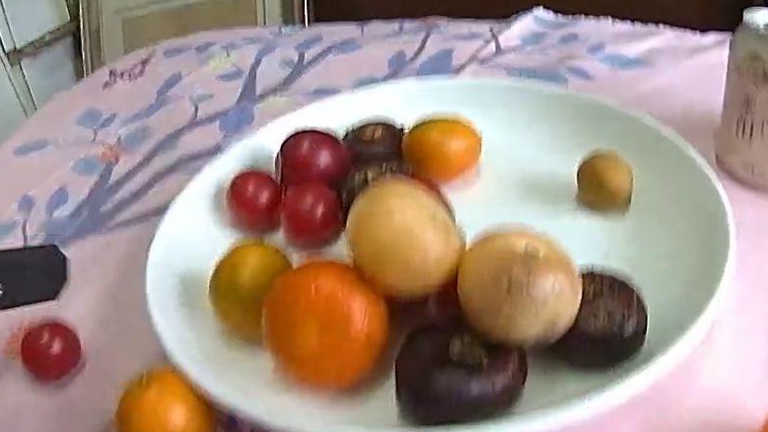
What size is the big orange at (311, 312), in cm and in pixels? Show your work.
Real span ~ 4.6 cm
Opposite edges: (277, 278), (372, 373)
Apparent span = sqrt((372 - 277)**2 + (373 - 278)**2) = 134 px
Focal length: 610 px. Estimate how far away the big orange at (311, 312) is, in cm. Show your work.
Distance from the camera = focal length * real span / apparent span = 610 * 4.6 / 134 = 20.9 cm
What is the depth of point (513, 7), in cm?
100.9
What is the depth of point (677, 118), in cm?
35.6
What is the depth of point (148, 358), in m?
0.253
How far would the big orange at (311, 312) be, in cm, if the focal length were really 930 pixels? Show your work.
Distance from the camera = focal length * real span / apparent span = 930 * 4.6 / 134 = 31.9 cm
